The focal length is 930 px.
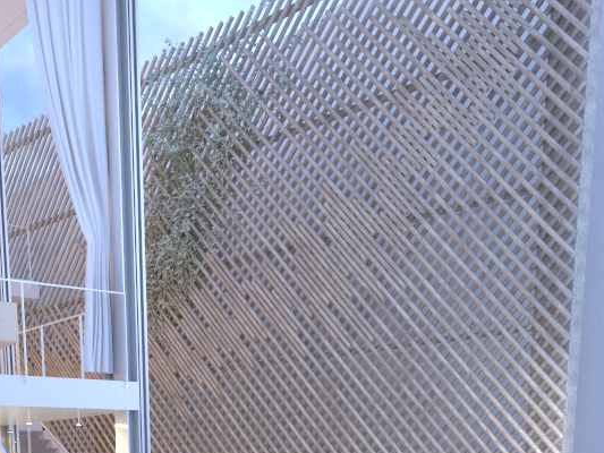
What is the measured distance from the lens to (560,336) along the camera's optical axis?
19.7 ft

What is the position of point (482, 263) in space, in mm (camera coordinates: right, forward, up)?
(1106, 6381, -228)

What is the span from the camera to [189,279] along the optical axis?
8.21 metres

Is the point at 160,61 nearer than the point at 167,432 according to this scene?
No

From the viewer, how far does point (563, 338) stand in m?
5.96

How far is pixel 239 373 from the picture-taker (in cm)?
765

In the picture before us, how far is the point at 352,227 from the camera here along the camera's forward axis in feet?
23.4

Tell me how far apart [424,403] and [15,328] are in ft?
8.89

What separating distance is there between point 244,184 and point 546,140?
96.7 inches

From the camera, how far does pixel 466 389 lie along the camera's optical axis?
625 cm

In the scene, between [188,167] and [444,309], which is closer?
[444,309]

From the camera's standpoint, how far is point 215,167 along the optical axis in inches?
321

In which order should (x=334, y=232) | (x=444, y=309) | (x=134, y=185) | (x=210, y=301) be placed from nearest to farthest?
1. (x=134, y=185)
2. (x=444, y=309)
3. (x=334, y=232)
4. (x=210, y=301)

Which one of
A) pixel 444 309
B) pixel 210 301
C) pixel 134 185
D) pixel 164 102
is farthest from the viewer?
pixel 164 102

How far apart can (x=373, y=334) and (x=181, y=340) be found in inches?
78.5

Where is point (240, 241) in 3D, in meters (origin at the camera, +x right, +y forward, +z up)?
(-0.46, 7.86, -0.10)

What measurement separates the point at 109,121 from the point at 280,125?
1.86 m

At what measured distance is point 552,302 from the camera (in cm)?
600

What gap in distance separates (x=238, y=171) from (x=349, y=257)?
141 centimetres

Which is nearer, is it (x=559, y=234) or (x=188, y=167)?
(x=559, y=234)

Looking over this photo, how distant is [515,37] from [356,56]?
1.25 meters

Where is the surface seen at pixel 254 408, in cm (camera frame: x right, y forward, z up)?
(-34, 748, -127)

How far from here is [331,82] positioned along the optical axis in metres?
7.57
